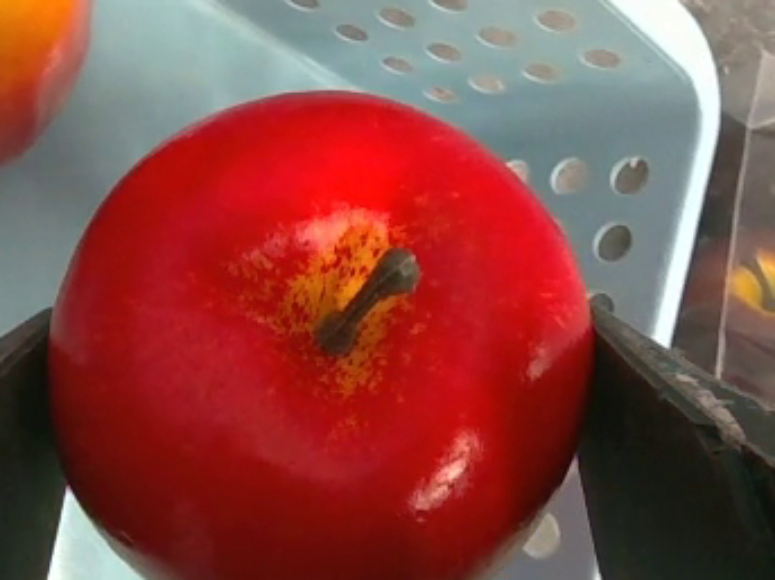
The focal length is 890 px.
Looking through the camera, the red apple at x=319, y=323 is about 4.0 in away.
